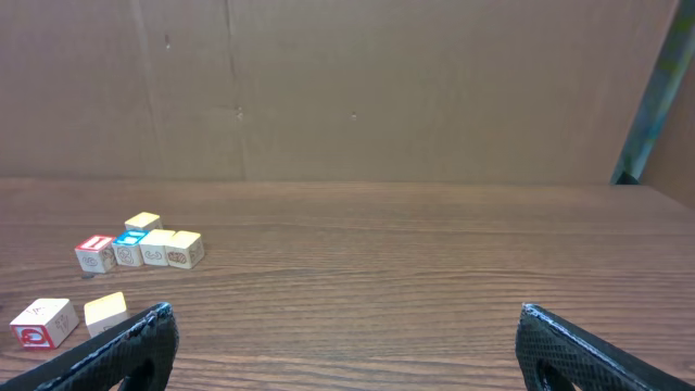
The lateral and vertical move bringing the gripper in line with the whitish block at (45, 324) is 253 millimetres left and 151 millimetres down.
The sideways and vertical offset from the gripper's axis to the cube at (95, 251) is 279 millimetres left and 148 millimetres down.
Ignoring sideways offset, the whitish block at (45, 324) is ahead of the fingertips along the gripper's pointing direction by 148 millimetres.
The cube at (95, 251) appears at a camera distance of 388 millimetres.
